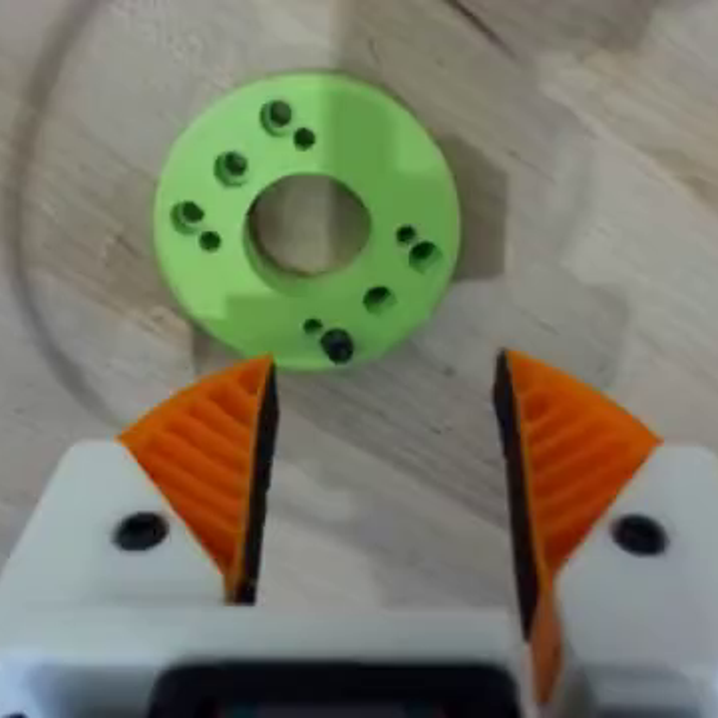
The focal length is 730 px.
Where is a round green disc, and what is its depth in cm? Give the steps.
Position in the image: (310, 122)
Edges: (156, 221), (459, 221)
Span in pixels = 459 - 156 = 303 px
True span ≈ 8.7 cm
Distance from the camera = focal length · true span / span in pixels = 730 · 8.7 / 303 = 21.0 cm
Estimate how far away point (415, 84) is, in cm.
21.4
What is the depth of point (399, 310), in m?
0.223
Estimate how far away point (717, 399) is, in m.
0.267
